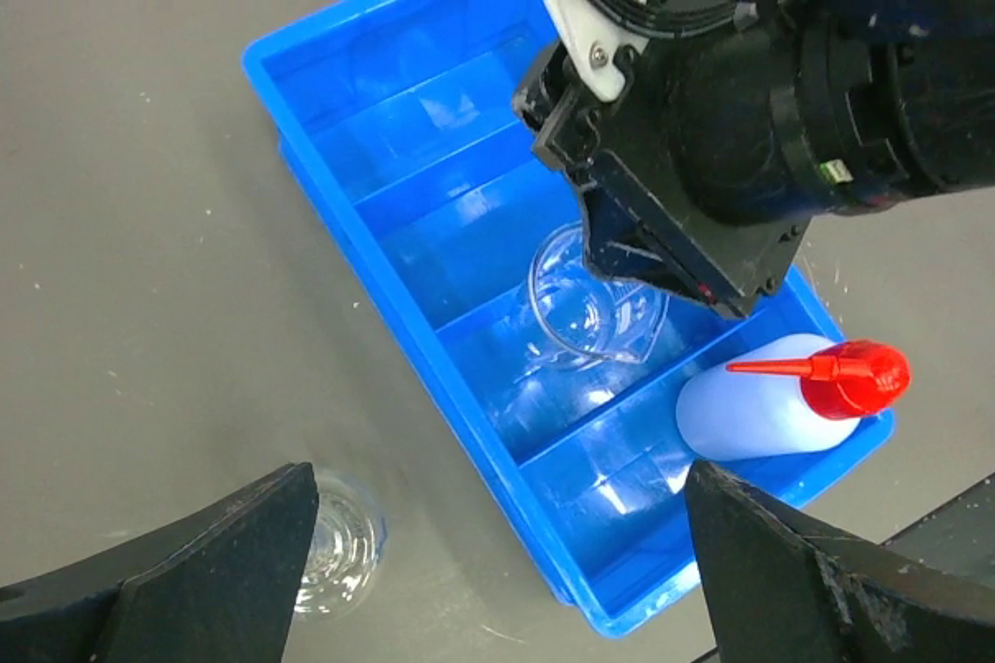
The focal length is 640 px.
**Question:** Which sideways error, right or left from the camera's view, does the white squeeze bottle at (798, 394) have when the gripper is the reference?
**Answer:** right

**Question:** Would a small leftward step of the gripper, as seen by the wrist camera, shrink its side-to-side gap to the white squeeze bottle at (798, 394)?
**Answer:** no

